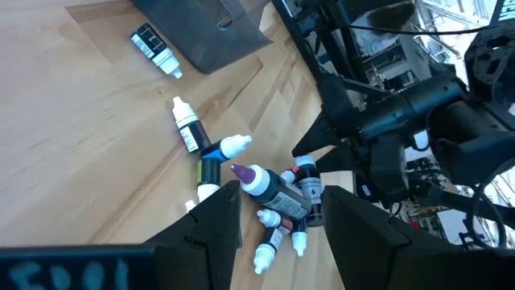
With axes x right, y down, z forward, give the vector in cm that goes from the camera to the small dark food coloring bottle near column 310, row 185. 5.2, 4.0, 26.9
